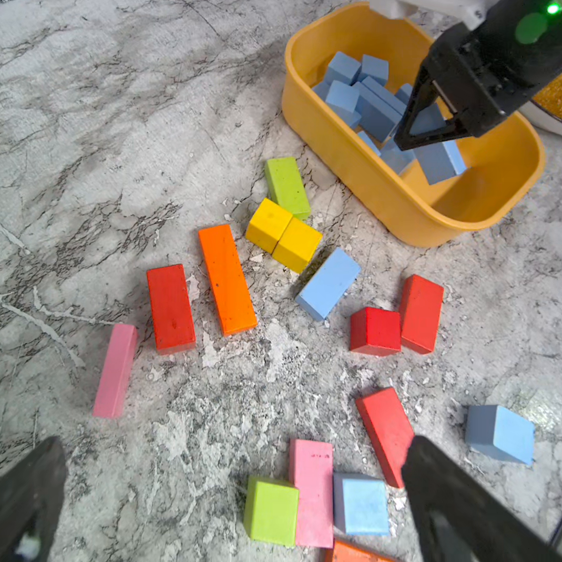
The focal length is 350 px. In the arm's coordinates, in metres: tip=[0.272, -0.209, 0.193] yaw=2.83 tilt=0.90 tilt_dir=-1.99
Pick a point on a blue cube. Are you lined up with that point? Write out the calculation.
Blue cube: at (361, 503)
Where the gripper would land, going straight down: (197, 434)
Offset right in the image ≈ 0.106 m
Offset up in the image ≈ -0.037 m
Image right, in the arm's axes = (cos(yaw), sin(yaw)) = (cos(2.83), sin(2.83)) = (-0.952, 0.307)
Image up, in the arm's axes = (-sin(yaw), cos(yaw)) = (-0.307, -0.952)
Move = offset right × image right + offset up × image up = 0.106 × (-0.952, 0.307) + (-0.037) × (-0.307, -0.952) = (-0.090, 0.068) m
New position = tip + move = (0.272, -0.209) + (-0.090, 0.068) = (0.182, -0.141) m
Length of the move = √((-0.090)² + 0.068²) = 0.113 m
Lined up (within 0.02 m)? 0.113 ≥ 0.02, so no
